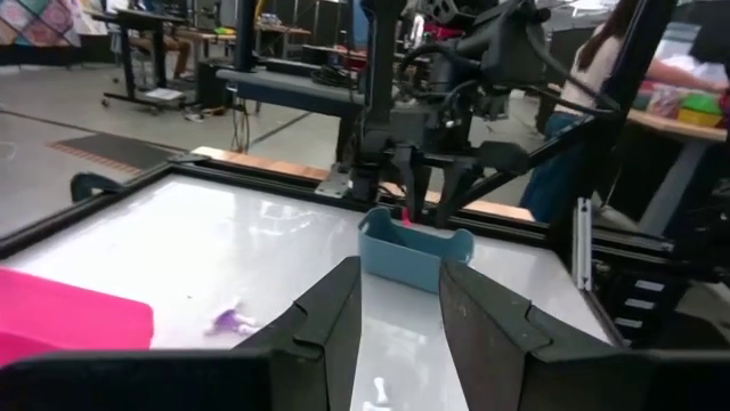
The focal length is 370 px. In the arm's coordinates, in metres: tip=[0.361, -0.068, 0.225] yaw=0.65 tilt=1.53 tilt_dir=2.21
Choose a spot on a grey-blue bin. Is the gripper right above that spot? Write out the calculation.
Grey-blue bin: at (416, 254)
Where the gripper would land: below the image
Gap right in the image: about 0.081 m
Gap up in the image: about 0.309 m
Image right, in the arm's axes = (cos(yaw), sin(yaw)) = (cos(0.65), sin(0.65)) = (0.796, 0.605)
Image up, in the arm's axes = (-sin(yaw), cos(yaw)) = (-0.605, 0.796)
Move = gap right * image right + gap up * image up = 0.081 * (0.796, 0.605) + 0.309 * (-0.605, 0.796) = (-0.122, 0.295) m
Target = tip + move = (0.361, -0.068) + (-0.122, 0.295) = (0.239, 0.227) m
Distance to move = sqrt((-0.122)^2 + 0.295^2) = 0.319 m
Lined up (within 0.02 m)? 0.319 >= 0.02, so no
